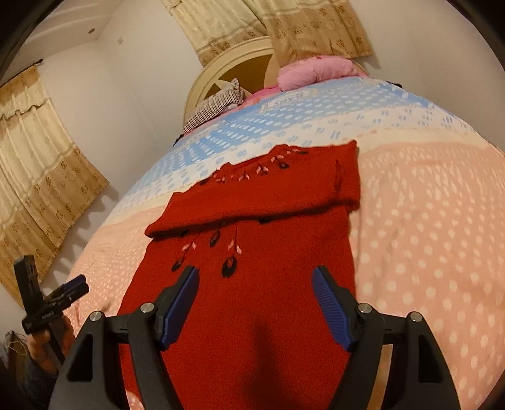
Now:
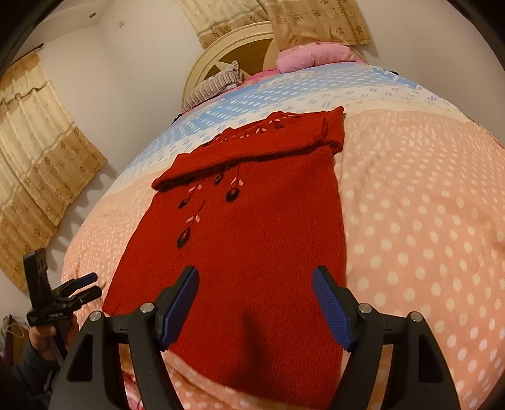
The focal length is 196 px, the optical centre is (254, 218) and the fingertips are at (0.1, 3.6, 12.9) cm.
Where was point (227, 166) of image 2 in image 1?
[223, 222]
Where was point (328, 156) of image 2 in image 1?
[343, 221]
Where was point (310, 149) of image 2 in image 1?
[321, 210]
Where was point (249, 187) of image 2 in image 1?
[249, 258]
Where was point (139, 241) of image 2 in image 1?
[135, 297]
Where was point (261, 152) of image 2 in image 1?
[263, 210]
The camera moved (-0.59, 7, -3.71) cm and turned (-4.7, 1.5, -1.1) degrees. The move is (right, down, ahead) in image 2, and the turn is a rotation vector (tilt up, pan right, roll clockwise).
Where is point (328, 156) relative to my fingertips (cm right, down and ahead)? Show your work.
Same point in image 1: (343, 221)
Lens distortion: too large to triangulate
Depth ≈ 22.7 cm
Right of the camera ≈ 9.3 cm
Down from the camera ≈ -7.9 cm
Offset = (right, down, depth) − fingertips = (9.3, -7.9, 22.7) − (0.1, 3.6, 12.9) = (9.2, -11.5, 9.8) cm
Would closing now pinch that exact spot? no
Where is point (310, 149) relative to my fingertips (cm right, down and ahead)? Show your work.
Same point in image 1: (321, 210)
Lens distortion: too large to triangulate
Depth ≈ 25.2 cm
Right of the camera ≈ 7.7 cm
Down from the camera ≈ -9.5 cm
Offset = (right, down, depth) − fingertips = (7.7, -9.5, 25.2) − (0.1, 3.6, 12.9) = (7.6, -13.1, 12.3) cm
Would closing now pinch that exact spot? no
